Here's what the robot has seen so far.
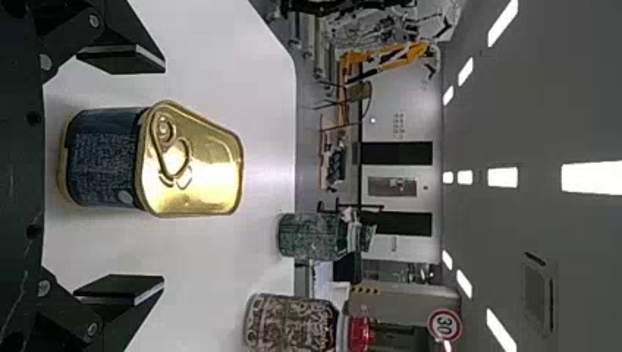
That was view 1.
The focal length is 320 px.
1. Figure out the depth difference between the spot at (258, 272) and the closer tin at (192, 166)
0.22 metres.
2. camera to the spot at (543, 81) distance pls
3.63 metres.
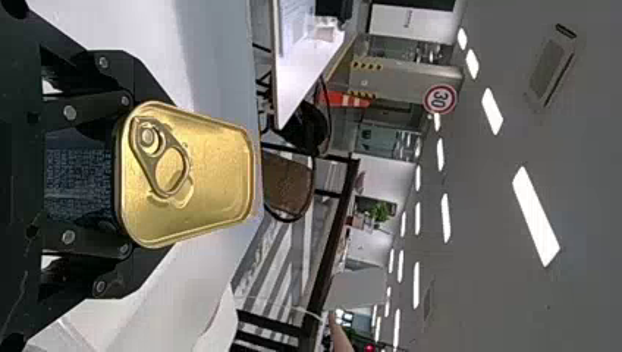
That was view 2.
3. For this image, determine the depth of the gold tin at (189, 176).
0.14 metres.
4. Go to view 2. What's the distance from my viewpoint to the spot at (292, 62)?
1.10 metres.
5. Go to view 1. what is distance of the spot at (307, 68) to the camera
3.98 metres.
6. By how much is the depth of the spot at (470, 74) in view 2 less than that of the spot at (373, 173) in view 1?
2.48 metres.
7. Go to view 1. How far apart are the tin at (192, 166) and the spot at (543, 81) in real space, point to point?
4.55 metres.
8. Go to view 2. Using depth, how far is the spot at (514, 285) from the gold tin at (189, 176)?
4.01 metres.
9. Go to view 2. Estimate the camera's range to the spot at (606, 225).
2.30 metres.
